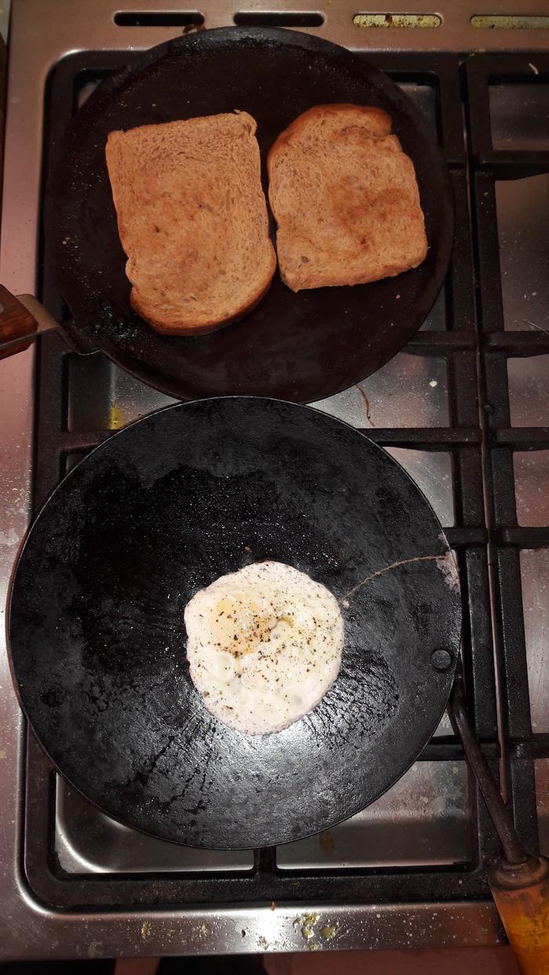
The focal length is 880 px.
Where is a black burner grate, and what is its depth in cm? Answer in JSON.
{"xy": [457, 536], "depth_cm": 51.4}
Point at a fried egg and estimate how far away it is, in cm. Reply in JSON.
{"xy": [263, 646], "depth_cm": 50.0}
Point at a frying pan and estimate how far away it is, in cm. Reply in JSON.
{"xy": [172, 552], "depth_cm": 48.8}
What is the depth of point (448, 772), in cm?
53.6
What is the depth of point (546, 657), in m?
0.55
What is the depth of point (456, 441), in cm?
52.6
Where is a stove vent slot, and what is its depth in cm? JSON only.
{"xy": [158, 19], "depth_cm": 57.2}
